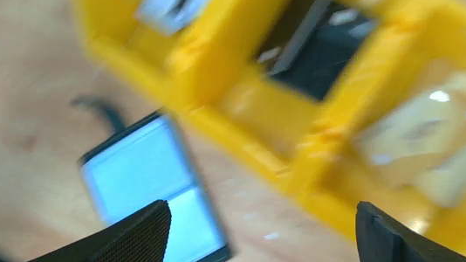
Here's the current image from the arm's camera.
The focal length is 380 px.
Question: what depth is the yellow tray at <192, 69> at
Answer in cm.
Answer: Approximately 28.2 cm.

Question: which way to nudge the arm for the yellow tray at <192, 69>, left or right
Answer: Left for the yellow tray at <192, 69>.

